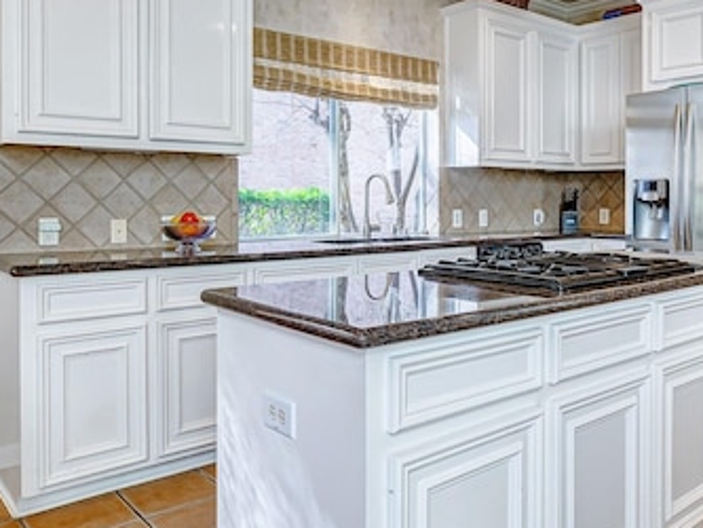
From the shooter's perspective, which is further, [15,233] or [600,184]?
[600,184]

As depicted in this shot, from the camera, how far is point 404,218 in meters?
4.54

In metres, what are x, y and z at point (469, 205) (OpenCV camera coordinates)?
(0.83, -0.41, 4.79)

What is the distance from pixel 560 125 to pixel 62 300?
11.5 ft

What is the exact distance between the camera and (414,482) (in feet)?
4.50

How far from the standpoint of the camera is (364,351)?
1.31m

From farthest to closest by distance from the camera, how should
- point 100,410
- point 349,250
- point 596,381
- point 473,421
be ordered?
1. point 349,250
2. point 100,410
3. point 596,381
4. point 473,421

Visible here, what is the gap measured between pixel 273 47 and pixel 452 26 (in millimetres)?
1372

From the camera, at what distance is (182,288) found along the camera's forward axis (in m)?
2.94

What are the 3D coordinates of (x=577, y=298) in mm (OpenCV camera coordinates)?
(546, 83, 1638)

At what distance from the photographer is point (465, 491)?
1.46 m

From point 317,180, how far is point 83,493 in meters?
2.09

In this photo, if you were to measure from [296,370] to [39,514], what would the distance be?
169cm

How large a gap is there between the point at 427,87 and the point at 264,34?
122 centimetres

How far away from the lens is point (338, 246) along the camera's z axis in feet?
11.8

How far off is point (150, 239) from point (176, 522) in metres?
1.37

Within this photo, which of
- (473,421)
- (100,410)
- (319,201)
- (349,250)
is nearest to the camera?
(473,421)

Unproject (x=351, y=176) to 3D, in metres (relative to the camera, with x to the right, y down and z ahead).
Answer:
(0.01, -0.54, 4.28)

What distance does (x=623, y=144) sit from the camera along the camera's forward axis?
472 cm

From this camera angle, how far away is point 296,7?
12.7 ft

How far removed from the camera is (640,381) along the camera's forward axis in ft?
6.16

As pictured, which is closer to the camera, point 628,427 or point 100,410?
point 628,427
